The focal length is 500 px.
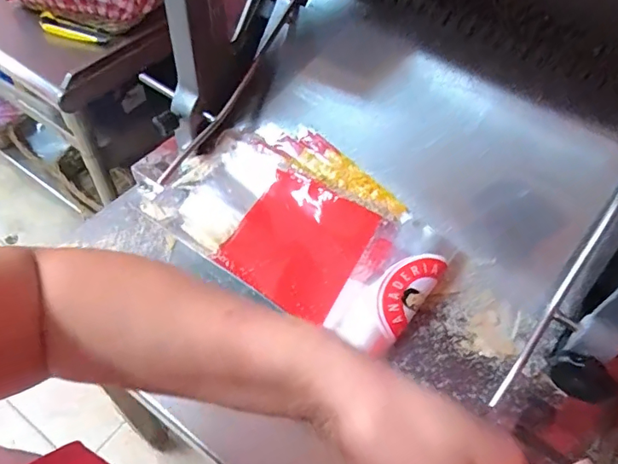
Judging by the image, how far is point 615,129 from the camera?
0.490 m

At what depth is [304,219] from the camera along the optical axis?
1.829 feet

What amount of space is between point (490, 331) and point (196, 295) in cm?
32.6

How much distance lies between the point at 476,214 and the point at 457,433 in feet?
1.130

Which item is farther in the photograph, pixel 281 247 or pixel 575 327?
pixel 281 247

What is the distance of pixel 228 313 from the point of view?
0.928 ft

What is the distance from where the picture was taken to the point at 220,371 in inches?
10.98

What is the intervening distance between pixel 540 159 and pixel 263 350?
0.384 m

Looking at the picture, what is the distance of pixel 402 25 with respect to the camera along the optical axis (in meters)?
0.557

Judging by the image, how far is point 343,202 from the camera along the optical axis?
56.0cm

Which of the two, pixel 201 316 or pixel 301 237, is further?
pixel 301 237

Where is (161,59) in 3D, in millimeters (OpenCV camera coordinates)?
(-274, -321, 930)

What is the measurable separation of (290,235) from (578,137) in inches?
12.24

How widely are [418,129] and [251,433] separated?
1.334 feet

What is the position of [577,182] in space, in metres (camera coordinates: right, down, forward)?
(0.269, -0.049, 0.502)

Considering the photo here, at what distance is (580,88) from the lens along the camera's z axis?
0.489m

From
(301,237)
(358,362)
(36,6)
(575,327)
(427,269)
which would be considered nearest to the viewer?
(358,362)

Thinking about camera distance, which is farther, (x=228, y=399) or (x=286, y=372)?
(x=228, y=399)

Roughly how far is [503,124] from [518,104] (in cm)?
2.5

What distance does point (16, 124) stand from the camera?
5.119 ft

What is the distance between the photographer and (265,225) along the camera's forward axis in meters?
0.557

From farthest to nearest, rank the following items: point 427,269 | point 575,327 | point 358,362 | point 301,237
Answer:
point 301,237, point 427,269, point 575,327, point 358,362

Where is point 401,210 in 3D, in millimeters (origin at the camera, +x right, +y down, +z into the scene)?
(101, -24, 547)
